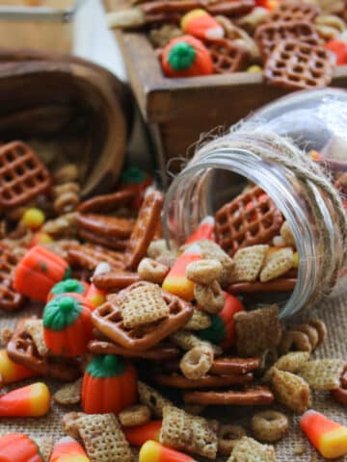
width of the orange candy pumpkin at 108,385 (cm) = 1.9
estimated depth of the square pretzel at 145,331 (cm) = 35.0
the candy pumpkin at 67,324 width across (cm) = 1.6
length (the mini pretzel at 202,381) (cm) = 3.1
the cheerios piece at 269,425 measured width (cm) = 1.2
